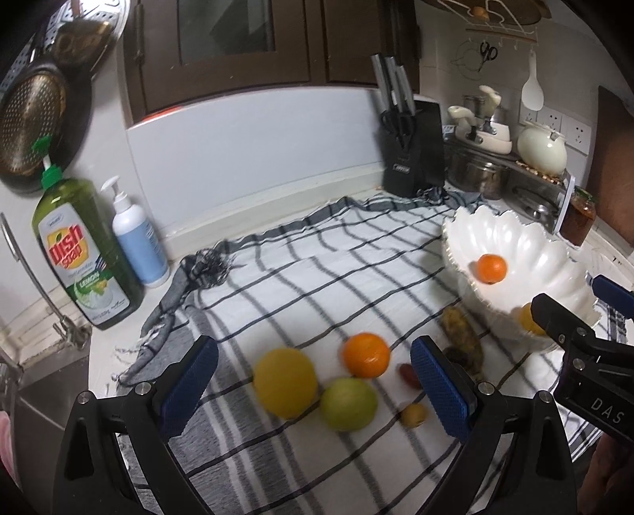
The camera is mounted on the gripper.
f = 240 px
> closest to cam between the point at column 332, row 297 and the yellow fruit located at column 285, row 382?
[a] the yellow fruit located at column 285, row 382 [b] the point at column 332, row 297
[a]
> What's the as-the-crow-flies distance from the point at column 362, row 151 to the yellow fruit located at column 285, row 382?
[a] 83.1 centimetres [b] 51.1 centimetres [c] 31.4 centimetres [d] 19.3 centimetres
[b]
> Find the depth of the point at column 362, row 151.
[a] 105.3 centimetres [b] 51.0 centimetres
[b]
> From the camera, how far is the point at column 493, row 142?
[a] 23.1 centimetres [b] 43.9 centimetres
[b]
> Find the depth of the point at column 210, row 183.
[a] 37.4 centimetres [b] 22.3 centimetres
[a]
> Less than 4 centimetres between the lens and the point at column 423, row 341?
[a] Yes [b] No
[b]
